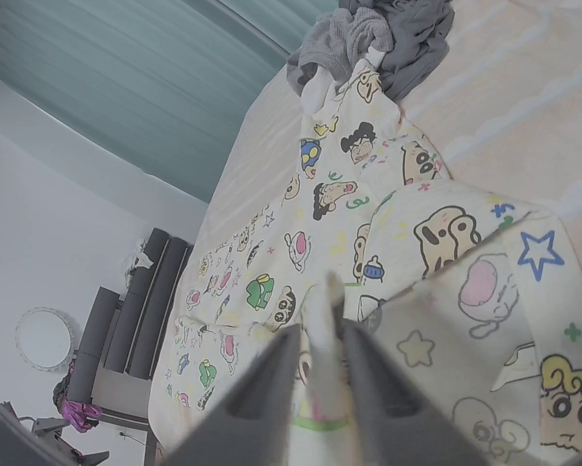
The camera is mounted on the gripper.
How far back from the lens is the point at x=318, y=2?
About 37.4 inches.
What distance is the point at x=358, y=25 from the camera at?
About 9.1 inches.
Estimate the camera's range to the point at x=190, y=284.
About 25.3 inches.
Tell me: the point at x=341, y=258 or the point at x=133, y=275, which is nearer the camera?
The point at x=341, y=258.
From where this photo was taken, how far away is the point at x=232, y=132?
About 68.9 inches.
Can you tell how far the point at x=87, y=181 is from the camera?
About 68.7 inches.
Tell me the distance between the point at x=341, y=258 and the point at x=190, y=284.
About 21.2 inches.
